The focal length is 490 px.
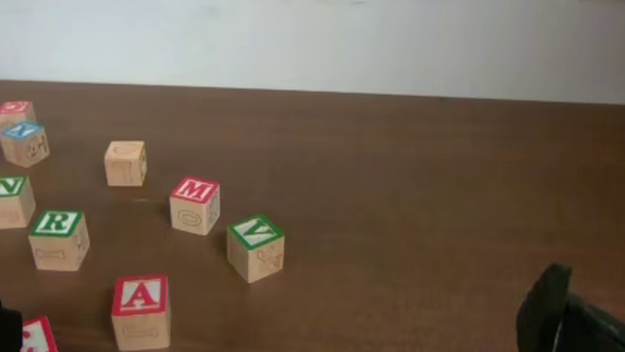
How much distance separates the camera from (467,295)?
1.145ft

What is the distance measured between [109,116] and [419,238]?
0.360 metres

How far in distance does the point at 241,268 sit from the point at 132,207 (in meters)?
0.122

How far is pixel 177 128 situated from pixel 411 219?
0.264 metres

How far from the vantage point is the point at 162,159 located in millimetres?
460

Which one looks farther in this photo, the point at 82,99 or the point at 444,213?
the point at 82,99

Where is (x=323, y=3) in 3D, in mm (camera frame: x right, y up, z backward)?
(12, 201, -562)

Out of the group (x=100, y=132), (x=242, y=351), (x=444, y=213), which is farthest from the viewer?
(x=100, y=132)

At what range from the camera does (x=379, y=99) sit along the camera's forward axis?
61.5 cm

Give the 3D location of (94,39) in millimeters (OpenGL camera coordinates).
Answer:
(-272, 170, -568)

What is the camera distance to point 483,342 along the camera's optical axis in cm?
31.8

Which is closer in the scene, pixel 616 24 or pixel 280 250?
pixel 280 250

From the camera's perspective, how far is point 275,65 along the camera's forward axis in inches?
23.60

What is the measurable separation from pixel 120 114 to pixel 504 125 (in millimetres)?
436

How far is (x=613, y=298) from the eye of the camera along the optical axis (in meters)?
0.362

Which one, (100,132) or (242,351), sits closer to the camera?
(242,351)

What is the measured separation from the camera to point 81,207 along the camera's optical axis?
15.23 inches

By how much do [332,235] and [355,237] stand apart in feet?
0.057

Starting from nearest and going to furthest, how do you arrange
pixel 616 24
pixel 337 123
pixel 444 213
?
pixel 444 213, pixel 337 123, pixel 616 24

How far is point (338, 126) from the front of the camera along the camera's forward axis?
1.796 feet

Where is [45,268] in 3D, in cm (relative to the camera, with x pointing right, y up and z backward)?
(-18.9, -6.6, -32.6)

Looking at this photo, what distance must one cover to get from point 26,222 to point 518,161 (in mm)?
457

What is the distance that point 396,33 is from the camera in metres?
0.586
